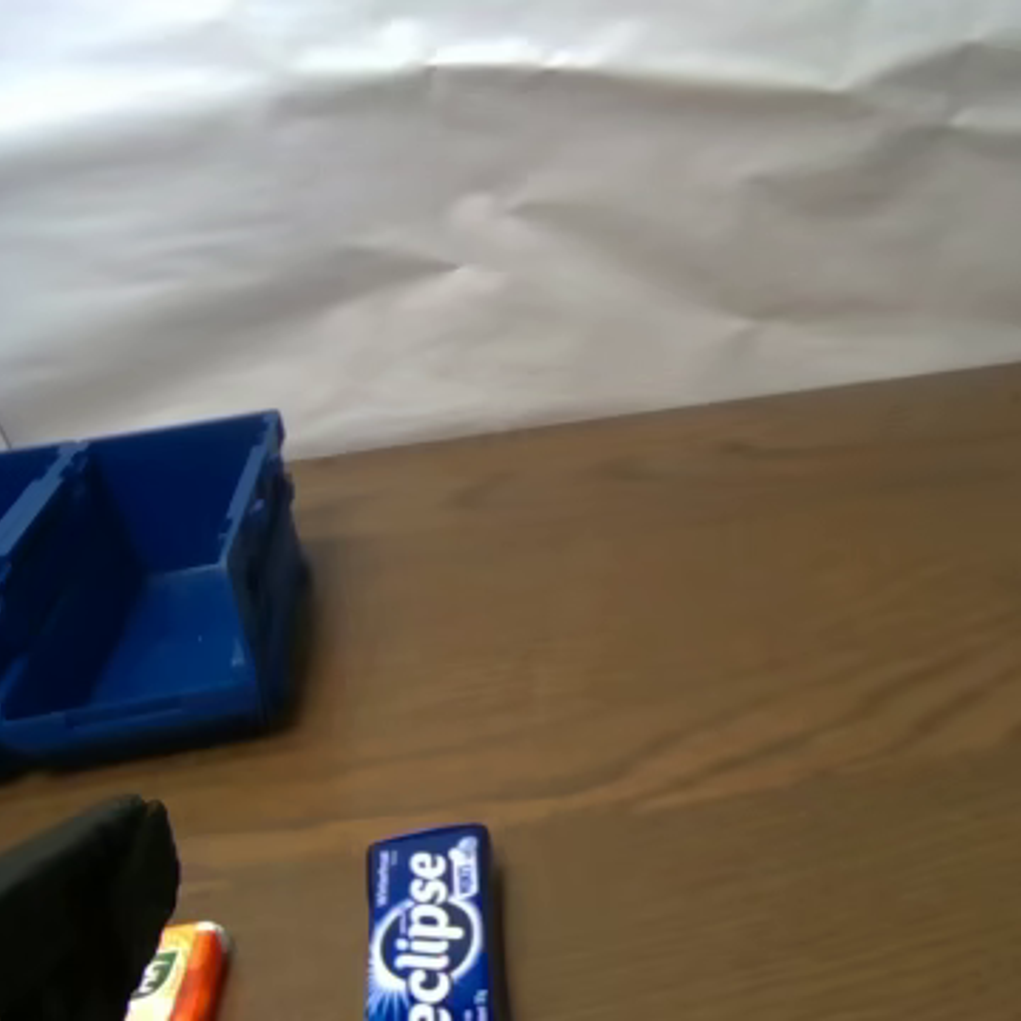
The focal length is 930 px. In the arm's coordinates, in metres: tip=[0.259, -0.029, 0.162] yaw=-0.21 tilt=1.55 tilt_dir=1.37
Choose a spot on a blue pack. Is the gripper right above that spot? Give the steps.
Blue pack: pixel (432, 923)
Where the gripper would land: below the picture
Error right in the picture ≈ -0.068 m
Error up in the picture ≈ 0.102 m
Picture right, in the arm's axes = (cos(yaw), sin(yaw)) = (cos(-0.21), sin(-0.21)) = (0.978, -0.208)
Picture up, in the arm's axes = (-sin(yaw), cos(yaw)) = (0.208, 0.978)
Move = error right * picture right + error up * picture up = -0.068 * (0.978, -0.208) + 0.102 * (0.208, 0.978) = (-0.045, 0.114) m
Target = tip + move = (0.259, -0.029) + (-0.045, 0.114) = (0.214, 0.085) m
Distance to move = sqrt((-0.045)^2 + 0.114^2) = 0.123 m
Lined up (within 0.02 m)? 0.123 >= 0.02, so no
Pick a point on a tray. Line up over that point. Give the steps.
Tray: pixel (24, 614)
Where the gripper would land: below the picture
Error right in the picture ≈ -0.250 m
Error up in the picture ≈ 0.223 m
Picture right, in the arm's axes = (cos(yaw), sin(yaw)) = (cos(-0.21), sin(-0.21)) = (0.978, -0.208)
Picture up, in the arm's axes = (-sin(yaw), cos(yaw)) = (0.208, 0.978)
Move = error right * picture right + error up * picture up = -0.250 * (0.978, -0.208) + 0.223 * (0.208, 0.978) = (-0.198, 0.270) m
Target = tip + move = (0.259, -0.029) + (-0.198, 0.270) = (0.061, 0.241) m
Distance to move = sqrt((-0.198)^2 + 0.270^2) = 0.335 m
Already lined up (within 0.02 m)? 0.335 >= 0.02, so no
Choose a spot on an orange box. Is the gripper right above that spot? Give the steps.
Orange box: pixel (177, 974)
Where the gripper would land: below the picture
Error right in the picture ≈ -0.142 m
Error up in the picture ≈ 0.091 m
Picture right, in the arm's axes = (cos(yaw), sin(yaw)) = (cos(-0.21), sin(-0.21)) = (0.978, -0.208)
Picture up, in the arm's axes = (-sin(yaw), cos(yaw)) = (0.208, 0.978)
Move = error right * picture right + error up * picture up = -0.142 * (0.978, -0.208) + 0.091 * (0.208, 0.978) = (-0.120, 0.119) m
Target = tip + move = (0.259, -0.029) + (-0.120, 0.119) = (0.139, 0.090) m
Distance to move = sqrt((-0.120)^2 + 0.119^2) = 0.169 m
Lined up (within 0.02 m)? 0.169 >= 0.02, so no
